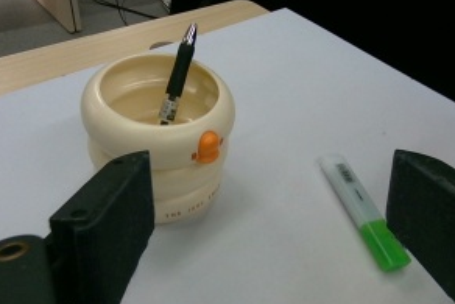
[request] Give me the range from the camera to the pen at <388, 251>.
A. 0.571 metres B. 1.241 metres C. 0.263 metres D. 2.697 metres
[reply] C. 0.263 metres
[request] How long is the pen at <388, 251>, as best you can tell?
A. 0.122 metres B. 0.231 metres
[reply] A. 0.122 metres
